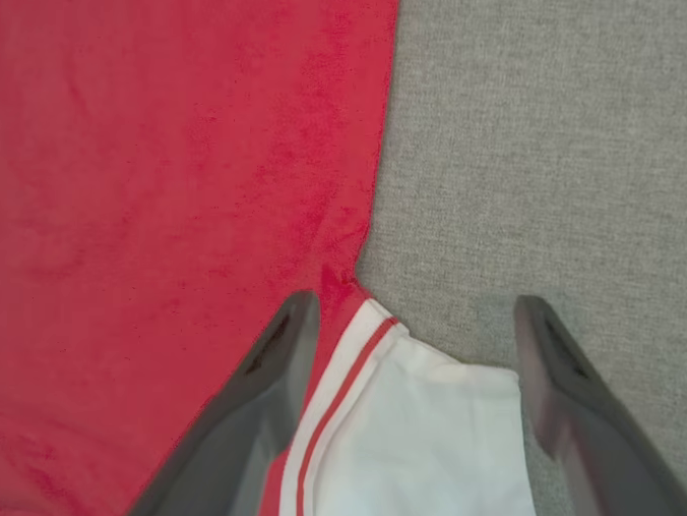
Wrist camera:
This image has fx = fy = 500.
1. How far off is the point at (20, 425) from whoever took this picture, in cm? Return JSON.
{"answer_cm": 25}
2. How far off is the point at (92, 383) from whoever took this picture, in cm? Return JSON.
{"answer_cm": 23}
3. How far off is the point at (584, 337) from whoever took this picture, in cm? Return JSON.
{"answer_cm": 17}
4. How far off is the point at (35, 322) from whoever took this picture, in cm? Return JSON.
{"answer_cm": 24}
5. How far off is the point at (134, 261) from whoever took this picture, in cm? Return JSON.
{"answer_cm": 22}
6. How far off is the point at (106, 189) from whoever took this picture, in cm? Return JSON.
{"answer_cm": 23}
